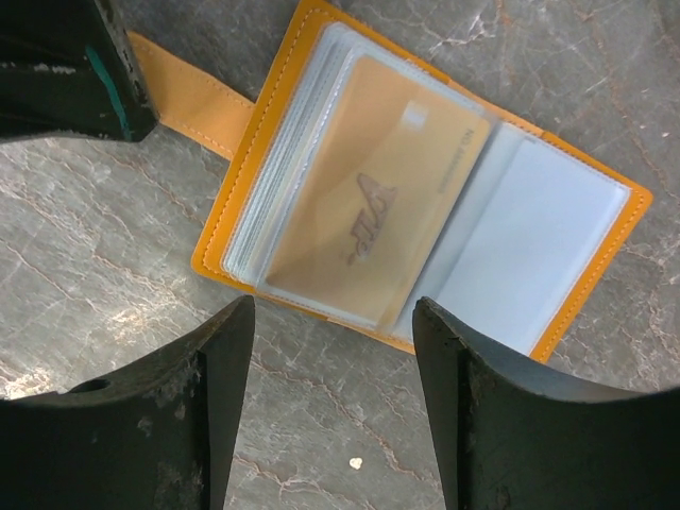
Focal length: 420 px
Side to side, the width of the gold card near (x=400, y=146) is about 6 cm.
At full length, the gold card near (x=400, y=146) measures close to 9 cm.
